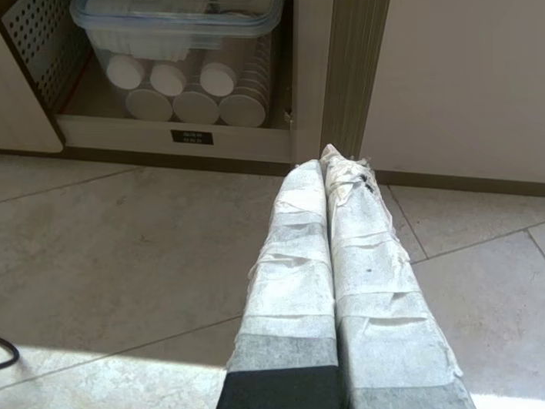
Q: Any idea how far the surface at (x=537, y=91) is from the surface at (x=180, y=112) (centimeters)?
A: 55.9 cm
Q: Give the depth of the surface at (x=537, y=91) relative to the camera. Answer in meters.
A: 0.685 m
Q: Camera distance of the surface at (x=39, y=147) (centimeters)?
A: 88.7 cm
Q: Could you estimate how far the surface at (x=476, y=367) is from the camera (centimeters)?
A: 72.2 cm
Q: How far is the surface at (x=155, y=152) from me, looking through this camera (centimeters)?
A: 89.4 cm
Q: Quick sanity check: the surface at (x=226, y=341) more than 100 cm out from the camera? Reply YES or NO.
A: NO
